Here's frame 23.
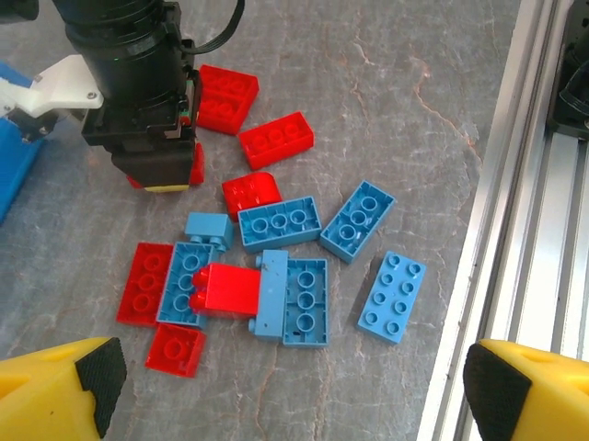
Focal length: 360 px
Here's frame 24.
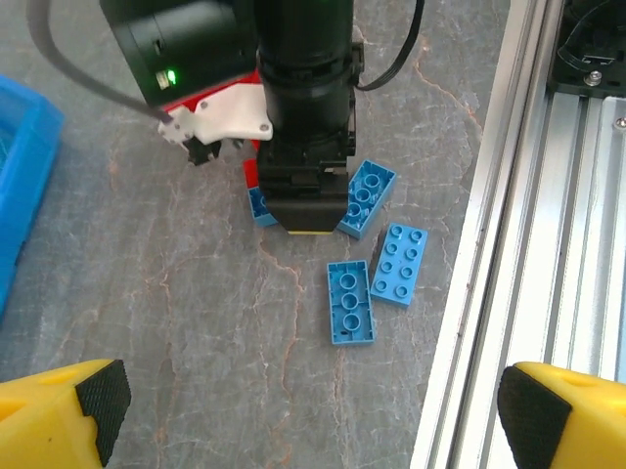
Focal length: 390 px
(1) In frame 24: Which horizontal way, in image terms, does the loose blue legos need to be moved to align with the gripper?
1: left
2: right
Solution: 1: left
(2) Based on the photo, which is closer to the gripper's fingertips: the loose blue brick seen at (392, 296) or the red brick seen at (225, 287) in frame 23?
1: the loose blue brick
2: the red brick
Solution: 2: the red brick
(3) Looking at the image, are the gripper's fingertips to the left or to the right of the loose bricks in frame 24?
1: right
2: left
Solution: 2: left
